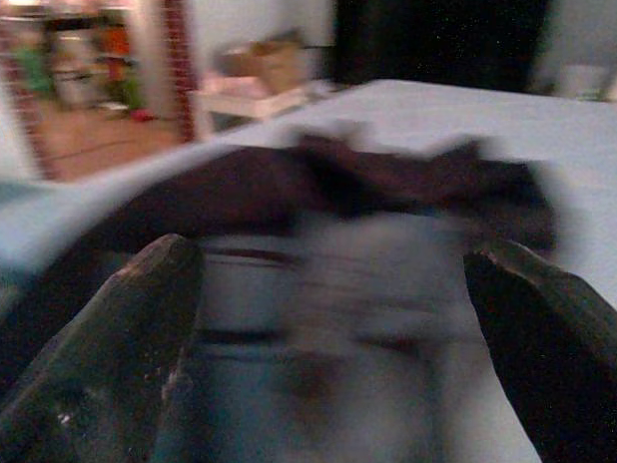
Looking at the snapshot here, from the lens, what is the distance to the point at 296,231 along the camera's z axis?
0.701 ft

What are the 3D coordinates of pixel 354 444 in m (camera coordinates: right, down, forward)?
(0.015, 0.067, 0.128)

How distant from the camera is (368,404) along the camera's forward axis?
13.6 cm

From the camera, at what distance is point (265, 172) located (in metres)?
0.231

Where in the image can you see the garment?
(384, 184)

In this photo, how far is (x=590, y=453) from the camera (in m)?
0.063

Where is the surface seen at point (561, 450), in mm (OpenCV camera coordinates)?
(42, 36, 67)

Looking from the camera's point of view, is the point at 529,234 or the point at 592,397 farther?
the point at 529,234

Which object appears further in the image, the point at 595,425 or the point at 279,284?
the point at 279,284

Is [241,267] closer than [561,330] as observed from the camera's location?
No

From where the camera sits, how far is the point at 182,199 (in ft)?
0.715

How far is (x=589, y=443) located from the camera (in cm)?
6.3

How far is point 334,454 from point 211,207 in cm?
13.9

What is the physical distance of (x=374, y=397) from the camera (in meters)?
0.138

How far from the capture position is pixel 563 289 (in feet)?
0.231

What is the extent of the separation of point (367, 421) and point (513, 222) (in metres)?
0.154

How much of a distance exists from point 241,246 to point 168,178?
0.194 feet

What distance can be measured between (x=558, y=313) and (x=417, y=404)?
0.082 meters
